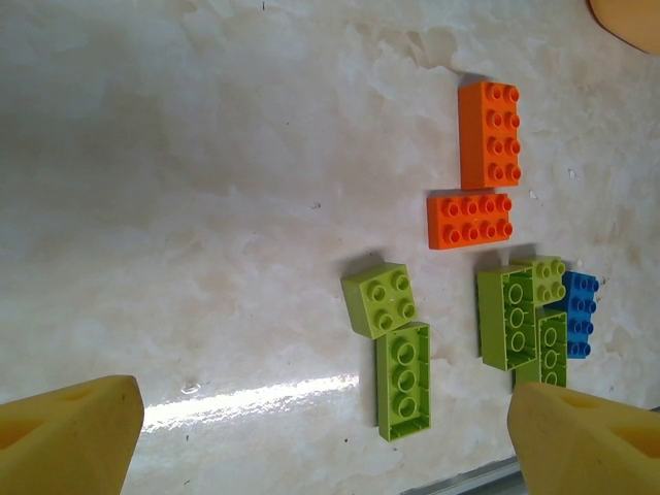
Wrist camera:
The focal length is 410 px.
Estimate the left/right move needed to align the gripper with the single blue brick near (580, 315). I need it in cm. Just the number. Use signs: + is right.
+18.8
How far is the single blue brick near (580, 315) in front of your fingers, counting only the gripper's forward direction in cm? Just the number.
17.9
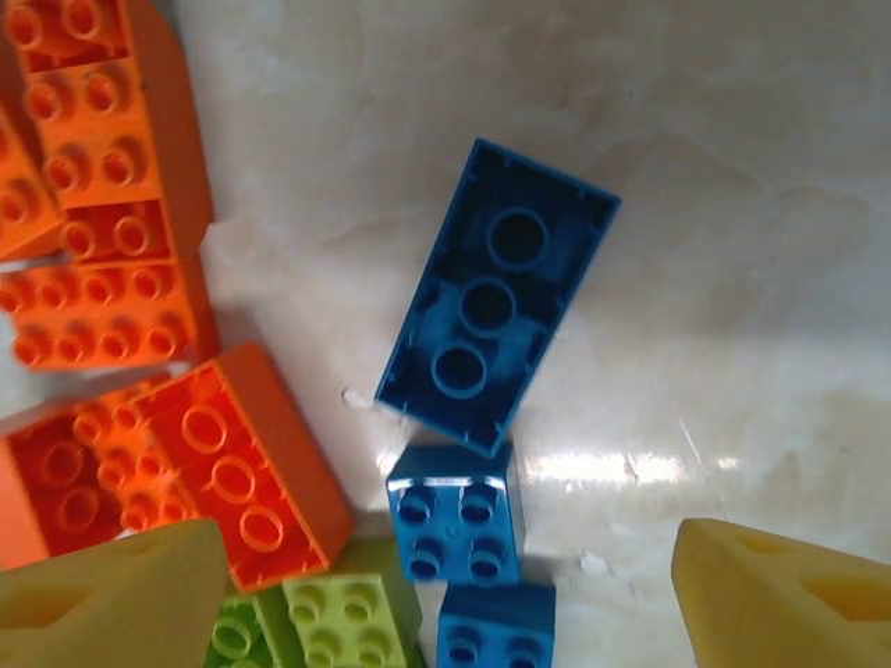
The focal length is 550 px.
Estimate the left/right move needed to align the gripper with the upturned blue lego near (497, 313). I need it in cm. Just the number. Use signs: + is right.
+1.1
How far is the small blue lego near (453, 512) in front of your fingers, counting only the gripper's forward direction in cm? Just the number.
3.7
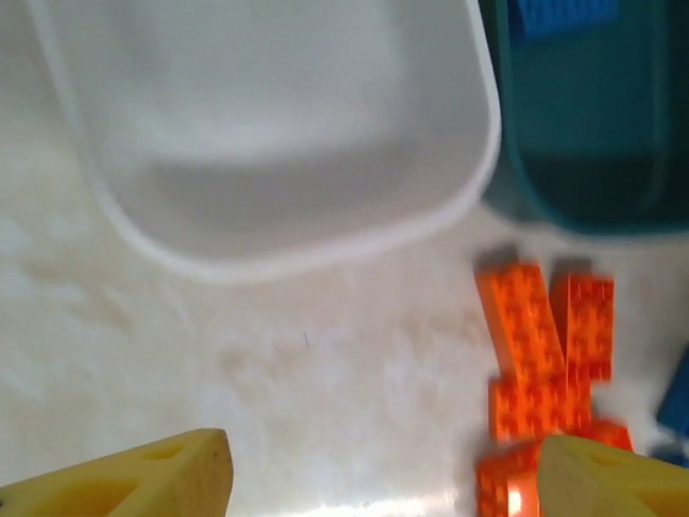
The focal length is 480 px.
Estimate the left/right move needed to align the gripper with the teal bowl near (623, 166). I need it in cm. Just the number. Count right as positive.
+14.8
How far is the teal bowl near (623, 166) in front of your fingers, counting only the gripper's forward direction in cm? Just the number.
23.1
